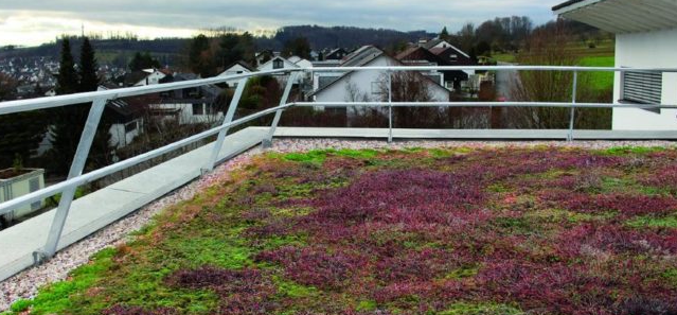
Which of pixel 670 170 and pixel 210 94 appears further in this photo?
pixel 210 94

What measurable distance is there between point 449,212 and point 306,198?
3.90 feet

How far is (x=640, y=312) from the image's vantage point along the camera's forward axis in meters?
2.87

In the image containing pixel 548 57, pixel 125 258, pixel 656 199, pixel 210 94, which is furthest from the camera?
pixel 548 57

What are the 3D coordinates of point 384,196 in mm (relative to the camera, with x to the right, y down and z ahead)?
(360, 310, 5052)

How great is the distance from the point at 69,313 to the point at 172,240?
1.17 meters

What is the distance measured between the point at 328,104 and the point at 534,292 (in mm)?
5294

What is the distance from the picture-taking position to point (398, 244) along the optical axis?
3874mm

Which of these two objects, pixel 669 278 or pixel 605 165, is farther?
pixel 605 165

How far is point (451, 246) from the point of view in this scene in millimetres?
3829

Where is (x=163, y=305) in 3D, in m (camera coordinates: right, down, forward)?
(-0.82, 0.70, 2.99)

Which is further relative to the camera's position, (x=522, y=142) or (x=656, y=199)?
(x=522, y=142)

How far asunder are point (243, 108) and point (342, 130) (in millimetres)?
1854

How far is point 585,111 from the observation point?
2521 centimetres

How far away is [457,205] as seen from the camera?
4816 mm

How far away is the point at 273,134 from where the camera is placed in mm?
8510

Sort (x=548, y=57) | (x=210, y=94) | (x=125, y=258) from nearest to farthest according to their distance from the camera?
(x=125, y=258) < (x=210, y=94) < (x=548, y=57)

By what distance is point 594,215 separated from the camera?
4490 millimetres

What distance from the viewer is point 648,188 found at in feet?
17.5

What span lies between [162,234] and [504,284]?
2247 mm

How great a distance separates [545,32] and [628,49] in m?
15.1

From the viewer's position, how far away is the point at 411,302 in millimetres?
3018

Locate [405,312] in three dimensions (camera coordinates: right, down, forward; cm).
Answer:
(30, 70, 291)
